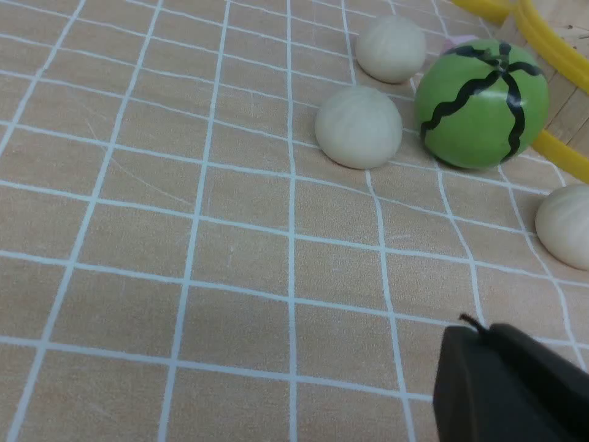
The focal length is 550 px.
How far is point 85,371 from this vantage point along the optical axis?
198mm

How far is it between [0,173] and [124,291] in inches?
3.37

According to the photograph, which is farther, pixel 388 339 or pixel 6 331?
pixel 388 339

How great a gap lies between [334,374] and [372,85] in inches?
9.45

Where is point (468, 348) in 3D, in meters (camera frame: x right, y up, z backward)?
(0.032, -0.024, -0.105)

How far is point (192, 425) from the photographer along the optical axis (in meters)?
0.196

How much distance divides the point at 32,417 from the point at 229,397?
0.068 metres

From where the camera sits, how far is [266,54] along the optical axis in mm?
389

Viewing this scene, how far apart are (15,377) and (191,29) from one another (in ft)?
0.894

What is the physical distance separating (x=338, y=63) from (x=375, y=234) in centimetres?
17.0

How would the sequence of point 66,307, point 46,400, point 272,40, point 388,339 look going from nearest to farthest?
1. point 46,400
2. point 66,307
3. point 388,339
4. point 272,40

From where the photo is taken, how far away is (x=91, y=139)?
0.925ft

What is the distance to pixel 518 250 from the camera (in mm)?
317

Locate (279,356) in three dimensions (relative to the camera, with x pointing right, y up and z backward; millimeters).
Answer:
(-6, -56, -226)

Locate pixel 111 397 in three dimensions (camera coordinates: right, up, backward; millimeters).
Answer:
(-65, -63, -194)

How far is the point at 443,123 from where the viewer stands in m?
0.326

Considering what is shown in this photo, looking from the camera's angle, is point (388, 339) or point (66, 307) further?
point (388, 339)

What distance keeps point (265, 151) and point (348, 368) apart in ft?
0.448

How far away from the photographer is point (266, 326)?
9.20 inches

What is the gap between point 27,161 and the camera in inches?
10.20

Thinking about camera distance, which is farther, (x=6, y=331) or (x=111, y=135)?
(x=111, y=135)

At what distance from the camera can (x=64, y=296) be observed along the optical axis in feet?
0.709

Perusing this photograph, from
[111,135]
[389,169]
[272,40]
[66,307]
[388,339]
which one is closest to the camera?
[66,307]
